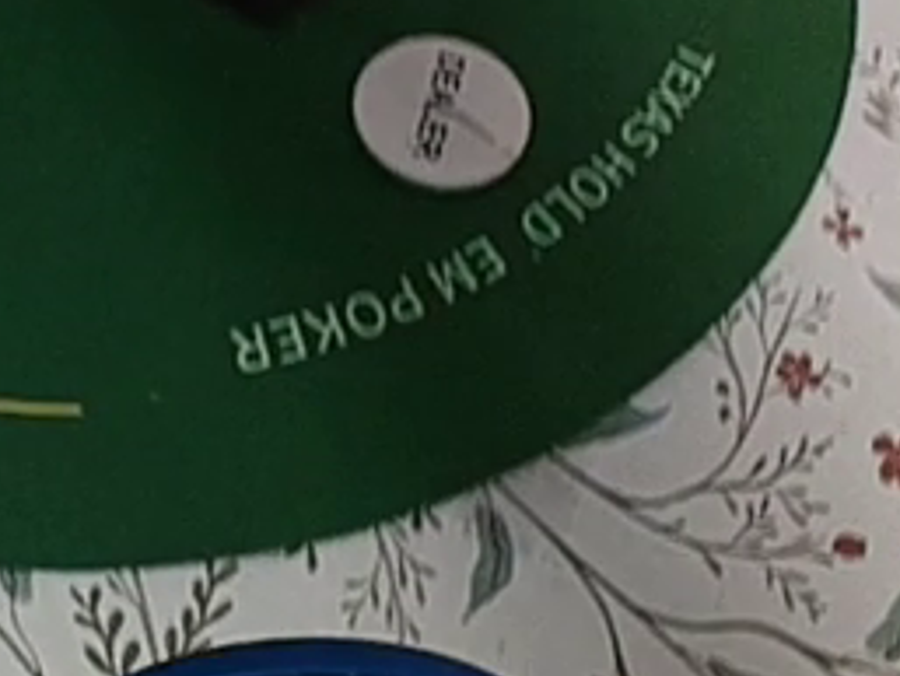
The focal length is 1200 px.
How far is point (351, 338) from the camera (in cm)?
28.2
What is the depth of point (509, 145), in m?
0.306
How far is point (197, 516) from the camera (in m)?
0.260
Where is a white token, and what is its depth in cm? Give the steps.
Pixel: (439, 110)
Edges: (355, 113), (530, 113)
Apparent size = 530 - 355 = 175 px
Physical size ≈ 4.7 cm
Distance from the camera = focal length * physical size / apparent size = 1200 * 4.7 / 175 = 32.2 cm
